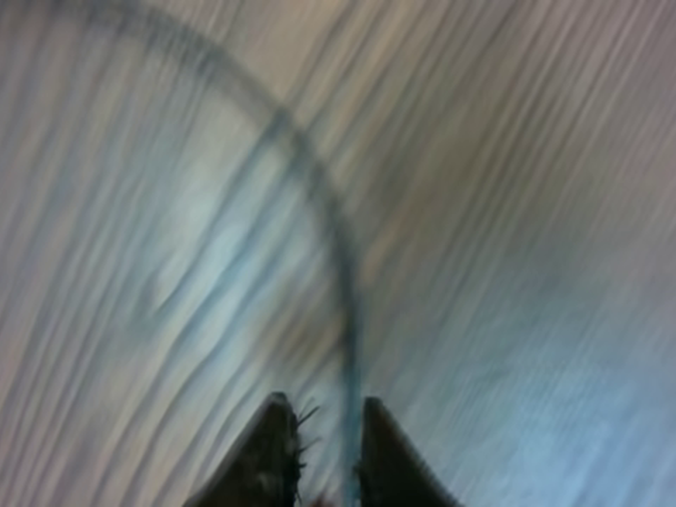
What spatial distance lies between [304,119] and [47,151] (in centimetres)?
8.8

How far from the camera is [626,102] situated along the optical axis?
14.8 cm

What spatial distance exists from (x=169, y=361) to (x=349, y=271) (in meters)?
0.071

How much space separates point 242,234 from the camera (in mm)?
154

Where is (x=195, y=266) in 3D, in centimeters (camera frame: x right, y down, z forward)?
(-4.9, 0.5, 15.5)

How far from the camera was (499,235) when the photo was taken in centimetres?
15.3

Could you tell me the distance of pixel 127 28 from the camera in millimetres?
148

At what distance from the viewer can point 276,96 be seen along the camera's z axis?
0.149 meters

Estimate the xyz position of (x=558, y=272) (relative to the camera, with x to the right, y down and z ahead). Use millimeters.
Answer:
(74, 6, 154)

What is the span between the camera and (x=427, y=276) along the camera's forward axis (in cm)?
15.5

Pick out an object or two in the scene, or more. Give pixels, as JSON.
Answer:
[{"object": "blurred cable", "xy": [351, 283]}]

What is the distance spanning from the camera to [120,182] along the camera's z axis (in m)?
0.153

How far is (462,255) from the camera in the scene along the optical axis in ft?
0.505

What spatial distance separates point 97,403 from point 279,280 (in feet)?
0.260
